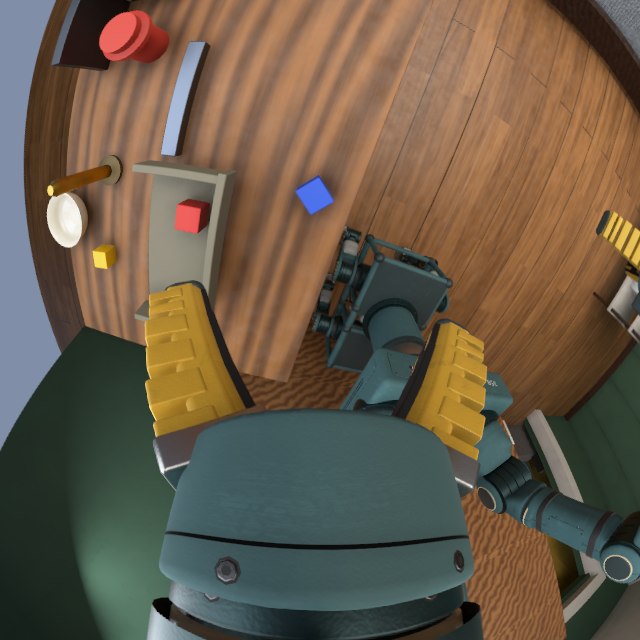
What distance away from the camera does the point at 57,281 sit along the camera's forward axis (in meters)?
1.303

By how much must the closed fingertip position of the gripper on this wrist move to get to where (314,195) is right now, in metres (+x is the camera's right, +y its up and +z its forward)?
(-0.008, 0.192, 0.262)

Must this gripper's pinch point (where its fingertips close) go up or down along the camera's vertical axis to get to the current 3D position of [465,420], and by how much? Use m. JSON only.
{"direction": "down", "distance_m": 0.023}

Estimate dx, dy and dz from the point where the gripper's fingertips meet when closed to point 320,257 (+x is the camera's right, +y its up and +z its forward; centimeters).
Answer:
(0.1, 11.8, 36.4)

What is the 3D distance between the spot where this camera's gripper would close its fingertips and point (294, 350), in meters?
0.503

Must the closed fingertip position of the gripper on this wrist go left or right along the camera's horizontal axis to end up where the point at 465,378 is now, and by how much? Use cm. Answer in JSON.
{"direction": "right", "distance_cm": 4.9}

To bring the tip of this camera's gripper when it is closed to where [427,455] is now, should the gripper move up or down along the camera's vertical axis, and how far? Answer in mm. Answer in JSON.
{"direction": "down", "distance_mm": 19}

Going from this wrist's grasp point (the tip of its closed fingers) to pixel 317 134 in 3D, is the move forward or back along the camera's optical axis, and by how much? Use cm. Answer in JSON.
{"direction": "forward", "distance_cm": 23.7}

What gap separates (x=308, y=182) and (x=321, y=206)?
0.141 feet

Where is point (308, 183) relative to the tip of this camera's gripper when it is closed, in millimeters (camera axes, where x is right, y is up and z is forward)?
(-17, 207, 252)

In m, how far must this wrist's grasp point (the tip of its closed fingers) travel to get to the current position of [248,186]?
0.380

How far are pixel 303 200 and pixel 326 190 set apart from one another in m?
0.038

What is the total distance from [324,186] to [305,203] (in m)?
0.039

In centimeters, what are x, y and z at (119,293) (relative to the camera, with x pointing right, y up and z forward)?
(-46.3, 6.1, 51.3)

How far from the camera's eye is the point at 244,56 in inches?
10.54

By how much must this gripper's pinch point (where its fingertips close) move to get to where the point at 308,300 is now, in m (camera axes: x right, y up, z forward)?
(-0.023, 0.044, 0.418)

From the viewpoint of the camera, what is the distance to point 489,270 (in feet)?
4.392

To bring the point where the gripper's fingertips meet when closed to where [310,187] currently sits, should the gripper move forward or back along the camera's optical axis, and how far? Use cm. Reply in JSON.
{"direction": "forward", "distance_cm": 25.5}

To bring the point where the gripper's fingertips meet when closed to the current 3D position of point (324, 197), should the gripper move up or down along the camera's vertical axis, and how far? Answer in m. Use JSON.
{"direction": "up", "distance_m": 0.189}

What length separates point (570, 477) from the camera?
1573 millimetres
